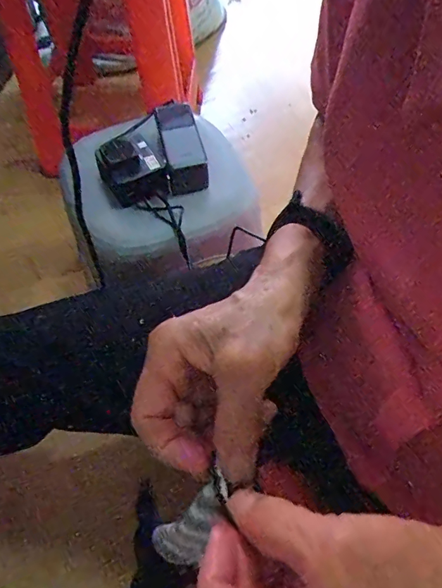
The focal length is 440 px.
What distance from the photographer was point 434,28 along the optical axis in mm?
231

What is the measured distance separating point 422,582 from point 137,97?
2.461 ft

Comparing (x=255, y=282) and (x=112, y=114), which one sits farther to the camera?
(x=112, y=114)

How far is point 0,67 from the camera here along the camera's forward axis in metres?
0.225

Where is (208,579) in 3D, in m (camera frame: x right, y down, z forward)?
(-0.005, 0.111, 0.170)

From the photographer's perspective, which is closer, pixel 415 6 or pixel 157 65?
pixel 415 6

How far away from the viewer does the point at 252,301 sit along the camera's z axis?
0.235 metres

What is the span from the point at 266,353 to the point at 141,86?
660mm

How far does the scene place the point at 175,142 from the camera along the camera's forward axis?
578mm

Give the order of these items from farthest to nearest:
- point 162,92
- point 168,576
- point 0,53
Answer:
point 162,92 → point 168,576 → point 0,53

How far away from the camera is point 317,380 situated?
0.286 metres

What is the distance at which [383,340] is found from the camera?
0.279 m

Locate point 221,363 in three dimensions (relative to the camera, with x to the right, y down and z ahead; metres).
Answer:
(0.000, 0.034, 0.217)

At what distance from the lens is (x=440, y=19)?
22.9 cm

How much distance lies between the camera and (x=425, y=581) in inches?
5.95

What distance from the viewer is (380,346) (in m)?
0.280

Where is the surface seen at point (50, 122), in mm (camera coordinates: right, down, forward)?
(-134, -135, 343)

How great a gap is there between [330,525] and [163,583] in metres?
0.302

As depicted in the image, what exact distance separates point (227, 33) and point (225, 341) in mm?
1624

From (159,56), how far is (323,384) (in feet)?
2.189

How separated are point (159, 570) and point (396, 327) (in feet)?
1.028

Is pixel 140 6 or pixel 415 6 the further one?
pixel 140 6

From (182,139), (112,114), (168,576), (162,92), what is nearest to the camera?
(168,576)
